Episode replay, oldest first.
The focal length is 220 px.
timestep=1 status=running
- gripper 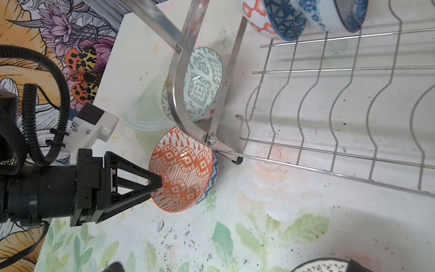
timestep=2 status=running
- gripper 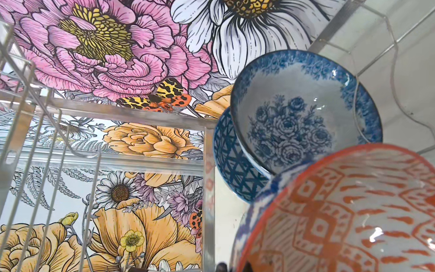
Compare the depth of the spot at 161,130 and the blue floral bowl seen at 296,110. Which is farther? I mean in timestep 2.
spot at 161,130
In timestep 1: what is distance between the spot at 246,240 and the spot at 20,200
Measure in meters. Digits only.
0.244
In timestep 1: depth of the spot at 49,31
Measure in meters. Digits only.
0.597
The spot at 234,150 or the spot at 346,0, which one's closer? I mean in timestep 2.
spot at 234,150
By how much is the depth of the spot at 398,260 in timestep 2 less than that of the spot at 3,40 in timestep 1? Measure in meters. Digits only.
0.419
